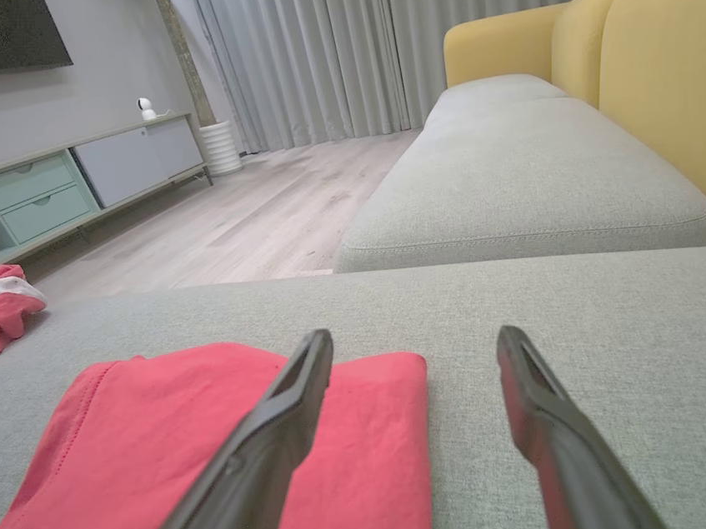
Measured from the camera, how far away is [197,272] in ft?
5.355

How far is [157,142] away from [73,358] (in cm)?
261.0

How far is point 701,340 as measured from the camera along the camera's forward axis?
223 millimetres

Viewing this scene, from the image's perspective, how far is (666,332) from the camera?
0.775ft

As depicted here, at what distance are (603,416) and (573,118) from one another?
95.6 cm

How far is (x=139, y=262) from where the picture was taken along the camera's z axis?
6.334 feet

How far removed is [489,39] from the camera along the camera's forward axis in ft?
8.019

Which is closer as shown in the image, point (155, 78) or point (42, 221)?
point (42, 221)

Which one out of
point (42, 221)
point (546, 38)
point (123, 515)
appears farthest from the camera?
point (546, 38)

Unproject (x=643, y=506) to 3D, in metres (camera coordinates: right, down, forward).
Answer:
(0.044, 0.036, 0.053)

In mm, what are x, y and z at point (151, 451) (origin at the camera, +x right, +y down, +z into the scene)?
(-98, 91, 204)

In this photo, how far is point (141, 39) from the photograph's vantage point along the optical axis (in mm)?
3170

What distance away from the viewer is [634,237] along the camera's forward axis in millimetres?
476

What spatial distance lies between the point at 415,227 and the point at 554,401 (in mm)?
535

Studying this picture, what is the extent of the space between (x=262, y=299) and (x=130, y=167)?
2.426 metres

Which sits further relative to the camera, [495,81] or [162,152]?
[162,152]

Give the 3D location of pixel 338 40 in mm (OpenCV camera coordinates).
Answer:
(-100, -1788, 3512)

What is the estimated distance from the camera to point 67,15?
264.2 centimetres

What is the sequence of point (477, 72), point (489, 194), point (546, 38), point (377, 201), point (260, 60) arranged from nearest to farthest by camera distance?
point (489, 194)
point (377, 201)
point (546, 38)
point (477, 72)
point (260, 60)

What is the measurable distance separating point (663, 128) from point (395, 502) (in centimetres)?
92.4

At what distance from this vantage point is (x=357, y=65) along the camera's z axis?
3.546 metres

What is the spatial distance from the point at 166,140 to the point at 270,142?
4.654ft
